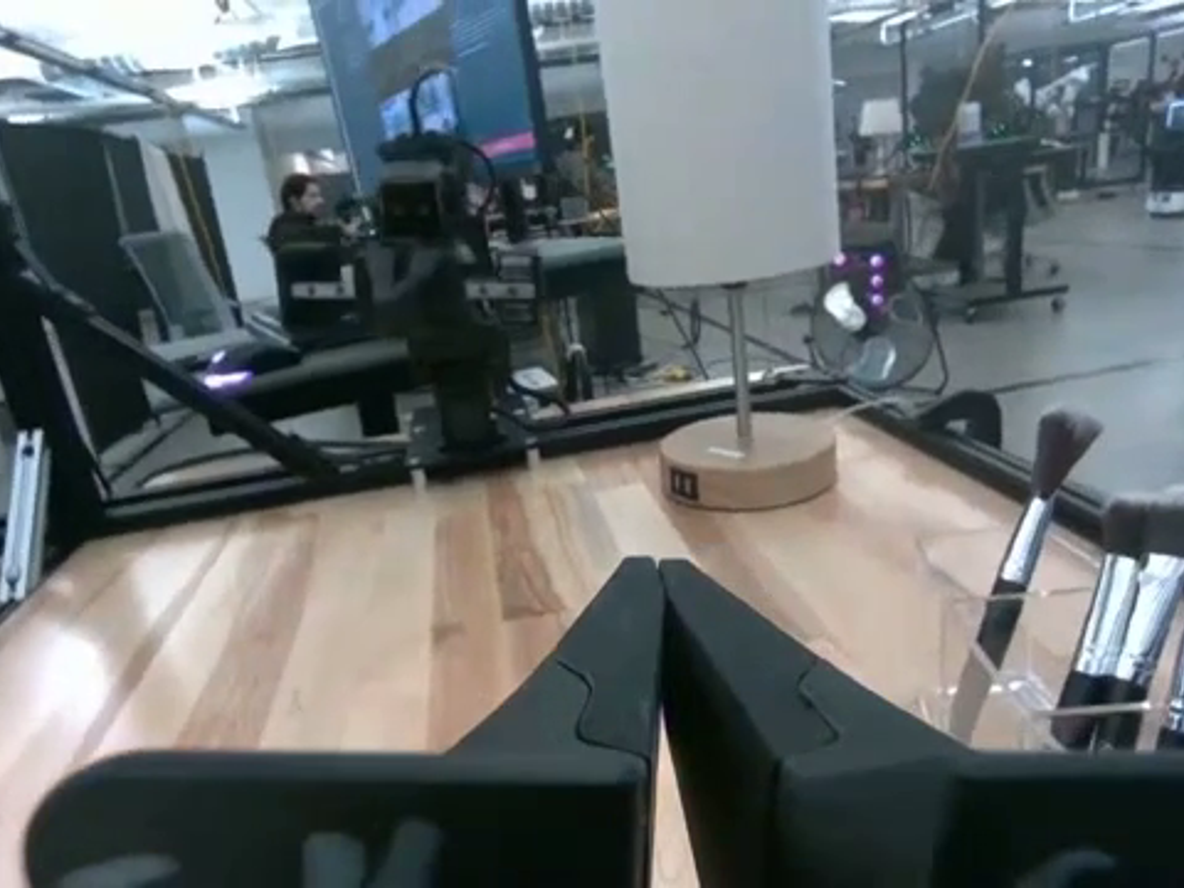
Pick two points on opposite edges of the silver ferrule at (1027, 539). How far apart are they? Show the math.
True size ≈ 3.7 cm
Edge pixels: (1014, 581), (1041, 499)
Size in the image = √((1041 - 1014)² + (581 - 499)²) = 86 px
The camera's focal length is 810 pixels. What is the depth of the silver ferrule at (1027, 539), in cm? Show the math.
Depth = focal length × true size / size in the image = 810 × 3.7 / 86 = 34.8 cm
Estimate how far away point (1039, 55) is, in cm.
436.3
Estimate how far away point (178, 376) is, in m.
0.692
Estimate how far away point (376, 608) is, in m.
0.527
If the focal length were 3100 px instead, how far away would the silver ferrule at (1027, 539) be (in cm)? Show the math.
Depth = focal length × true size / size in the image = 3100 × 3.7 / 86 = 133.4 cm
